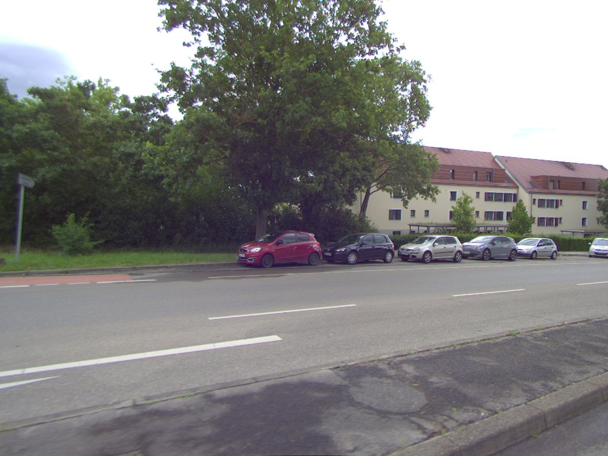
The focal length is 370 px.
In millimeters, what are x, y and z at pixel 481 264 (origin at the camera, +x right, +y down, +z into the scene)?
(8293, 1654, 17288)

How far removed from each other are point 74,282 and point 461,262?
16.4 m

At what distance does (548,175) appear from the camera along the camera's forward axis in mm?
59649

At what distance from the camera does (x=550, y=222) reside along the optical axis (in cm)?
5953

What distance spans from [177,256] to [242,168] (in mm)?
4846

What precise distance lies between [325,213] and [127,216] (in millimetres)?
14000

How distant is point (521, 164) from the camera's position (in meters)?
62.2

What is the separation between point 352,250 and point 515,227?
1541 inches

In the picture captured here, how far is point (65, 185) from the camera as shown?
63.5ft

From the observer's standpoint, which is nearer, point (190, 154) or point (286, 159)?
point (190, 154)

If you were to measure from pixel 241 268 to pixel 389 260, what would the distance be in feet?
27.1

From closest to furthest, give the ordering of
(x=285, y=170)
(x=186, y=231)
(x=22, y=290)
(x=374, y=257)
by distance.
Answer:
(x=22, y=290)
(x=285, y=170)
(x=374, y=257)
(x=186, y=231)

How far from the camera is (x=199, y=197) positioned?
24.1m

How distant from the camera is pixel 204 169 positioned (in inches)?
1108

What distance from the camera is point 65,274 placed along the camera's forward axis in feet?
37.5

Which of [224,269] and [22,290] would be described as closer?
[22,290]

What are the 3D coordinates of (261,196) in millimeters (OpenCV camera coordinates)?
(-2013, -1423, 17806)

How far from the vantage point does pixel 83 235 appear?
15.4 metres

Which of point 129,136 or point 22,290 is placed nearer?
point 22,290

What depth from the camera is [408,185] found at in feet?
104

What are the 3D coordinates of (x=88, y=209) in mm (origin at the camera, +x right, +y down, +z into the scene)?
(-11652, -924, 20549)

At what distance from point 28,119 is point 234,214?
12.1m

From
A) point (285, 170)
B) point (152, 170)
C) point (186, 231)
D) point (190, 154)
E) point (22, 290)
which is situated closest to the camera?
point (22, 290)
